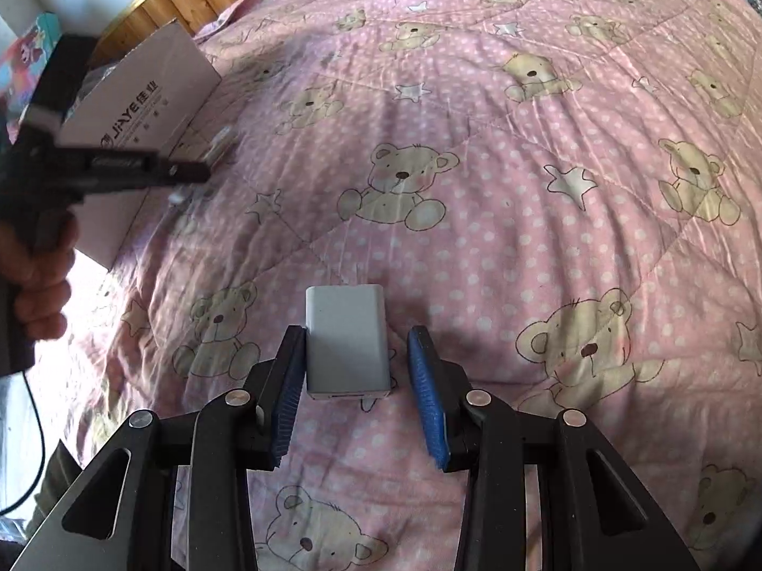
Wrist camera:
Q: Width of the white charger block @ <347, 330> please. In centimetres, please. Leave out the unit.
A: 2.8
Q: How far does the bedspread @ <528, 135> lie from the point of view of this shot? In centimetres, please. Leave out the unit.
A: 15.7
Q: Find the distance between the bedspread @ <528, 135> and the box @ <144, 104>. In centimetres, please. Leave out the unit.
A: 36.7
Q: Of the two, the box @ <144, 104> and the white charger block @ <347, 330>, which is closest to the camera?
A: white charger block
